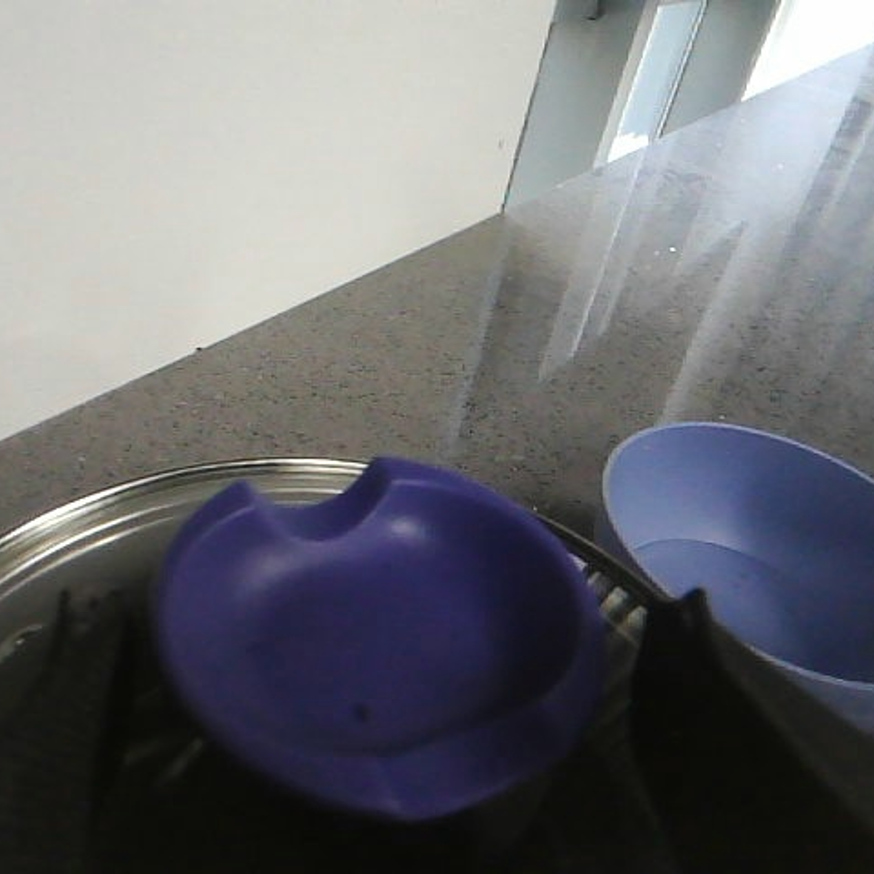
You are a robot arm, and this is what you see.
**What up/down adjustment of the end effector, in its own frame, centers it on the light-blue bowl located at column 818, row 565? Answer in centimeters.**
down by 14.4

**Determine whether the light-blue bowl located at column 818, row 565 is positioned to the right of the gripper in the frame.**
yep

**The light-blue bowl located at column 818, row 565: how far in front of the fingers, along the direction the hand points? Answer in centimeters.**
26.2

